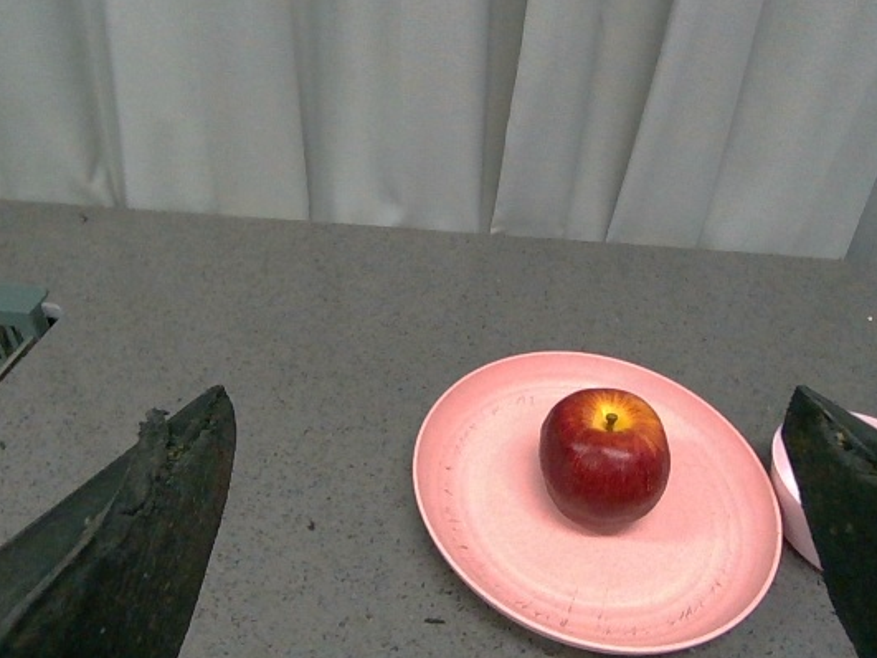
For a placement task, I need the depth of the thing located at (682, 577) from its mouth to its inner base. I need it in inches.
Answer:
1
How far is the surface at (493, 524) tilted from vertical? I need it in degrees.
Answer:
88
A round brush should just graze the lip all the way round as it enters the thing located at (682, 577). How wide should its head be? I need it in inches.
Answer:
9
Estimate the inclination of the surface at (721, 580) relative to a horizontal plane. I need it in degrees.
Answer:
30
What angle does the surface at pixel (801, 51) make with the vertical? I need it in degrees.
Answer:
3
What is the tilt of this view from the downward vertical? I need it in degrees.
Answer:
53
